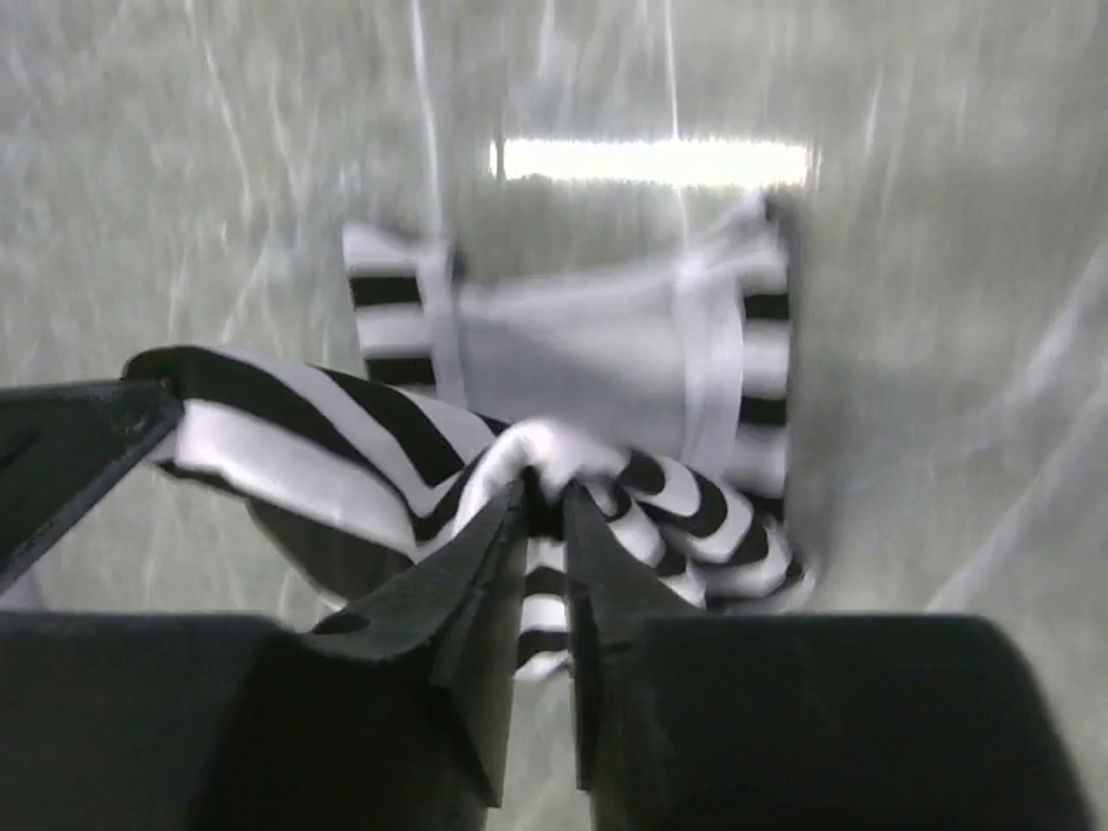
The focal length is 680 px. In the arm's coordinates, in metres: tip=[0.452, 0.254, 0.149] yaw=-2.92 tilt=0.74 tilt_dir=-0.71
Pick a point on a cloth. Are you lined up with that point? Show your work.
Cloth: pixel (632, 381)
Where the gripper would land, going straight down: (545, 495)
Offset right in the picture ≈ -0.037 m (as if seen from straight overhead; perspective puts the point's pixel right of the landing spot)
Offset up in the picture ≈ -0.008 m (as if seen from straight overhead; perspective puts the point's pixel above the landing spot)
Picture right, in the arm's axes = (cos(yaw), sin(yaw)) = (cos(-2.92), sin(-2.92)) = (-0.976, -0.220)
Picture up, in the arm's axes = (-sin(yaw), cos(yaw)) = (0.220, -0.976)
Move = offset right × picture right + offset up × picture up = -0.037 × (-0.976, -0.220) + (-0.008) × (0.220, -0.976) = (0.034, 0.016) m
Target = tip + move = (0.452, 0.254) + (0.034, 0.016) = (0.486, 0.270) m
Distance to move = √(0.034² + 0.016²) = 0.038 m
Lined up (within 0.02 m)? 0.038 ≥ 0.02, so no
